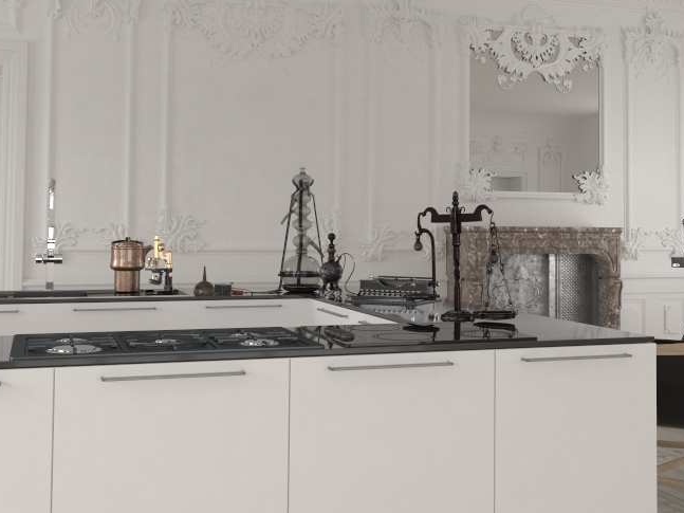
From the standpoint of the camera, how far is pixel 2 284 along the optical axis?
278 inches

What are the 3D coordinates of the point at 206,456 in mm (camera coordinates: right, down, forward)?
(-361, 532, 2562)

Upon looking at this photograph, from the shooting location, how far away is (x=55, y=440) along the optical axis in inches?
96.2

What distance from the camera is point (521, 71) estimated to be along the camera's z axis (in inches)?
328

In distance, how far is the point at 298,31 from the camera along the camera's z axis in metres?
7.68

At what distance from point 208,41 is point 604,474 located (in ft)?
17.9

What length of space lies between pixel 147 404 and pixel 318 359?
1.57 ft

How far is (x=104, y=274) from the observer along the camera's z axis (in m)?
7.30

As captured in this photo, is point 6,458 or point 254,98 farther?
point 254,98

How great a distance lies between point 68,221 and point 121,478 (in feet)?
16.5

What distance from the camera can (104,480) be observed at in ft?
8.15

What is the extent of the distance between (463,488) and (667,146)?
271 inches

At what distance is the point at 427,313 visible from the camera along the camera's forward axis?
12.3 ft

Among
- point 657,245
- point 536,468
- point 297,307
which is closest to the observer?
point 536,468

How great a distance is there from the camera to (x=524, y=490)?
9.38 feet

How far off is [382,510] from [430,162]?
5629mm

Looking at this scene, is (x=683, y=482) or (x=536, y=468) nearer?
(x=536, y=468)

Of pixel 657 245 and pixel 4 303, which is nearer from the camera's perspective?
pixel 4 303

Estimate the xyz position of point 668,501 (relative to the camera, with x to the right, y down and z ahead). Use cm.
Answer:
(148, 111, 427)

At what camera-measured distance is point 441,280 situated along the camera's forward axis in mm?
8124

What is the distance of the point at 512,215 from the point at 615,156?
1231 mm

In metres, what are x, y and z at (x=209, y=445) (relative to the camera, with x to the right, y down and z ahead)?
(-0.35, 0.50, 2.56)

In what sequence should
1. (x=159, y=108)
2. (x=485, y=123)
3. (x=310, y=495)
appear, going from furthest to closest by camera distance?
(x=485, y=123)
(x=159, y=108)
(x=310, y=495)
